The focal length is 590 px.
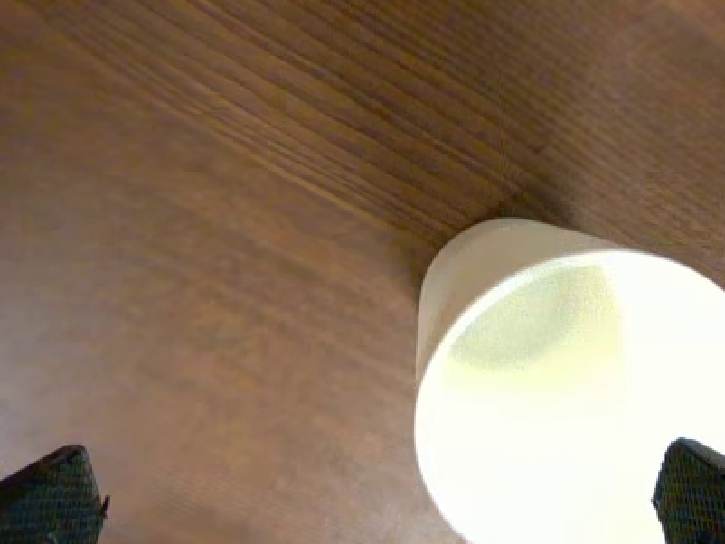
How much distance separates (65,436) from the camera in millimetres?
220

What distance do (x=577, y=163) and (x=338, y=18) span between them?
0.091 metres

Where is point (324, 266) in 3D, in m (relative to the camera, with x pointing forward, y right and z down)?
(0.203, -0.013, -0.002)

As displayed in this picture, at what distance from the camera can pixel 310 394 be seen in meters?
0.216

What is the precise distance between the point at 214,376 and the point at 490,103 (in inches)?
5.31

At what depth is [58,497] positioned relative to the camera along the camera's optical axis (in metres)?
0.086

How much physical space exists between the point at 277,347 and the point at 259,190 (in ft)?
0.185

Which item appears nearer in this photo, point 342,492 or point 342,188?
point 342,188

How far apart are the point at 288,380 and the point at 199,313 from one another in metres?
0.040

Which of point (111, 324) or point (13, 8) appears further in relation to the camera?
point (111, 324)

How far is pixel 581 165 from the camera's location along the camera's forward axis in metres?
0.195

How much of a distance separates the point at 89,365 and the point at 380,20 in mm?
155

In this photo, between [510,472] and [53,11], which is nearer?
[510,472]

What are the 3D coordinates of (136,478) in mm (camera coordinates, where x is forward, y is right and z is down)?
(225, -85, 78)

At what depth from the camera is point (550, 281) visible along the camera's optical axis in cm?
20.3

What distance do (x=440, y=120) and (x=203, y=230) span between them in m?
0.087

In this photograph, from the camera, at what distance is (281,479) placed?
22.6 cm

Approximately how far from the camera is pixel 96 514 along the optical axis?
9.7cm

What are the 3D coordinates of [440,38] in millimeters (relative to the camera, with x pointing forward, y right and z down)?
(183, 25, -74)

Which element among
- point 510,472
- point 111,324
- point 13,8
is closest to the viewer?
point 510,472

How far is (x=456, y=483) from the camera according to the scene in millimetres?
140

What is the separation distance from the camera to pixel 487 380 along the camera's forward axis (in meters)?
0.206

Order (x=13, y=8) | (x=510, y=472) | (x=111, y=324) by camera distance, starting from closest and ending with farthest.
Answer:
(x=510, y=472), (x=13, y=8), (x=111, y=324)
